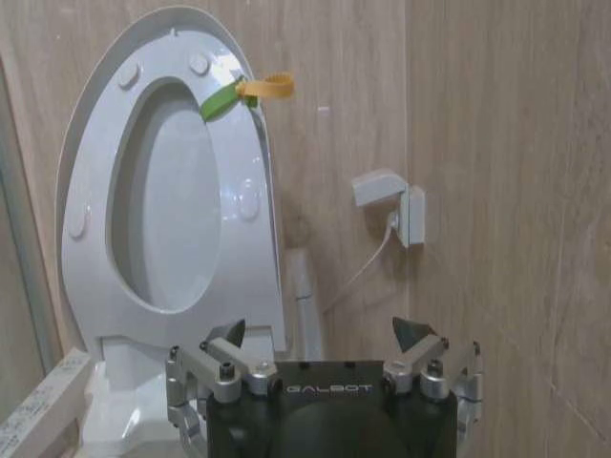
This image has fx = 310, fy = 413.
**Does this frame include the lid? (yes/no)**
yes

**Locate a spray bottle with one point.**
No spray bottle in view, so I can't say.

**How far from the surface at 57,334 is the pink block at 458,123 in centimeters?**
I'd need a view that shows the pink block, and this one doesn't.

